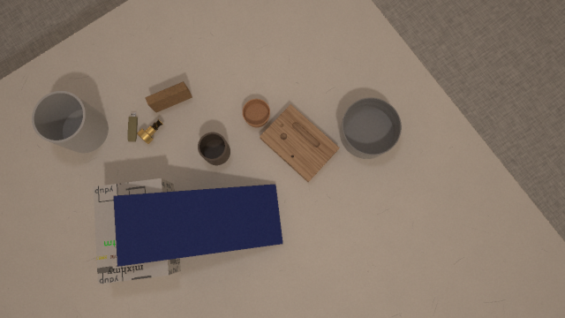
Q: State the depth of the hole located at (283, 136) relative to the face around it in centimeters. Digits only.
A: 0.6
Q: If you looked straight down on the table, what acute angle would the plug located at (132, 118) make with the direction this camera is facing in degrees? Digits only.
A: 1
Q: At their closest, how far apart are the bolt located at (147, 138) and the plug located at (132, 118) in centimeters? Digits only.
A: 0.6
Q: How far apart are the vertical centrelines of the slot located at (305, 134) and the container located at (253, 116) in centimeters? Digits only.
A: 7.9
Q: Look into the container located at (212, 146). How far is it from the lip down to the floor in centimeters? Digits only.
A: 3.5
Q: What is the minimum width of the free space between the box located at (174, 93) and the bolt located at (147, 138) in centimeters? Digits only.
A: 1.4
